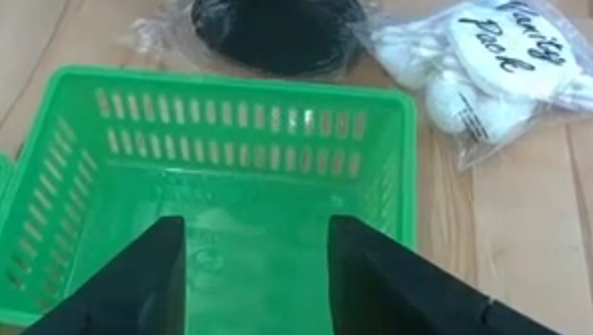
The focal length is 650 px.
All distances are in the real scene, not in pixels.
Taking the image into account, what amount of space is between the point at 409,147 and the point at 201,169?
103 mm

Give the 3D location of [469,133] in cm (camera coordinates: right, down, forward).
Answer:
(7.9, -1.6, 31.4)

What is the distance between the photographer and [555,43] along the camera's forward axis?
1.051 ft

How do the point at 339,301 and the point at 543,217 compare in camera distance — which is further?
the point at 543,217

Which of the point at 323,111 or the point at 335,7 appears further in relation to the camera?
the point at 335,7

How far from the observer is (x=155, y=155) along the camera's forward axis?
30.3 cm

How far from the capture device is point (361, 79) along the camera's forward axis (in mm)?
341

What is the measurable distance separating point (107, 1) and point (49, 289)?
7.31 inches

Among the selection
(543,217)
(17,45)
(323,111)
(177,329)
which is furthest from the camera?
(17,45)

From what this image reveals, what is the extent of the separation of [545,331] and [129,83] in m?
0.226

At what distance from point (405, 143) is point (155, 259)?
17.9cm

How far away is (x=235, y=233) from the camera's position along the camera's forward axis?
0.961 feet

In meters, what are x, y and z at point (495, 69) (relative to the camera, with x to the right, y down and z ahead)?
(0.089, -0.045, 0.307)

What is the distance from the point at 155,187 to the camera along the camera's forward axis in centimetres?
30.3

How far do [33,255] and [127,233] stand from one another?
0.050 metres

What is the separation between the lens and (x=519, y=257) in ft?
0.954

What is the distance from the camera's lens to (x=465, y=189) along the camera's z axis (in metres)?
0.307

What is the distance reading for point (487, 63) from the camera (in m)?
0.308

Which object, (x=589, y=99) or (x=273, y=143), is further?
(x=589, y=99)

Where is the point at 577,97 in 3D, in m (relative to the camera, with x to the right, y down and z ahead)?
(0.129, -0.033, 0.320)

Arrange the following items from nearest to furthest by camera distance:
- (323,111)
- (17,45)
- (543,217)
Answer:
1. (323,111)
2. (543,217)
3. (17,45)

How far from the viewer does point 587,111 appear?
1.078ft

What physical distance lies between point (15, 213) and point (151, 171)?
80mm
